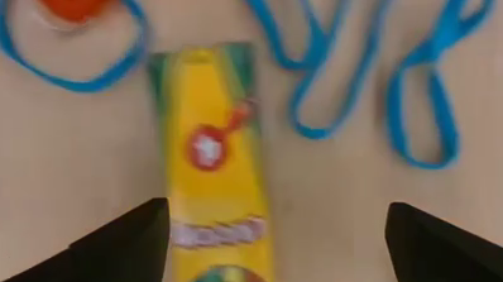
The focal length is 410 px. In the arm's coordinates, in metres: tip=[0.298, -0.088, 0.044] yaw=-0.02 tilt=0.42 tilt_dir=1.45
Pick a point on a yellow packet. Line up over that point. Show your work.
Yellow packet: at (212, 199)
Going straight down, the gripper lands at: (267, 211)
Error right in the picture ≈ -0.016 m
Error up in the picture ≈ 0.004 m
Picture right, in the arm's axes = (cos(yaw), sin(yaw)) = (cos(-0.02), sin(-0.02)) = (1.000, -0.020)
Picture up, in the arm's axes = (-sin(yaw), cos(yaw)) = (0.020, 1.000)
Move = error right × picture right + error up × picture up = -0.016 × (1.000, -0.020) + 0.004 × (0.020, 1.000) = (-0.016, 0.004) m
New position = tip + move = (0.298, -0.088) + (-0.016, 0.004) = (0.282, -0.084) m
Length of the move = √((-0.016)² + 0.004²) = 0.016 m
Lined up before moving (within 0.02 m)? 0.016 < 0.02, so yes
